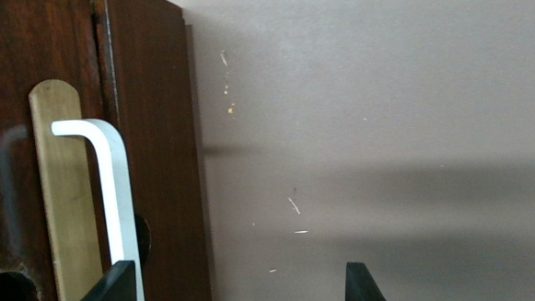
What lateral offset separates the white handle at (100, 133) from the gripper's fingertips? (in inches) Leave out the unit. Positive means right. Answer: -2.7
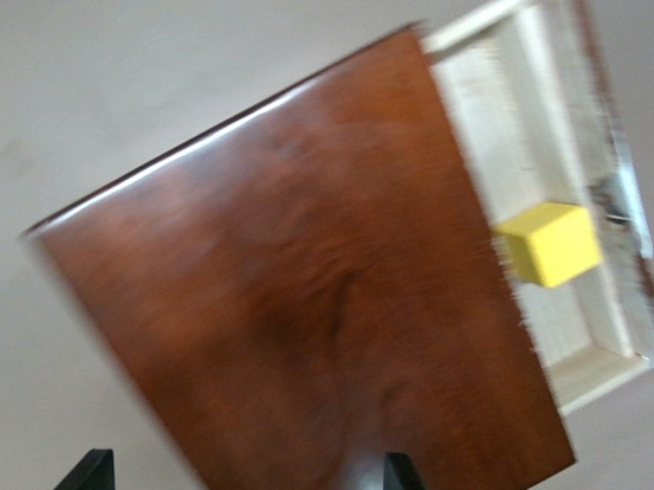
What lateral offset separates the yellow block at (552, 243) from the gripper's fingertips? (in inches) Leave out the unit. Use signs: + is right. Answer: 8.6
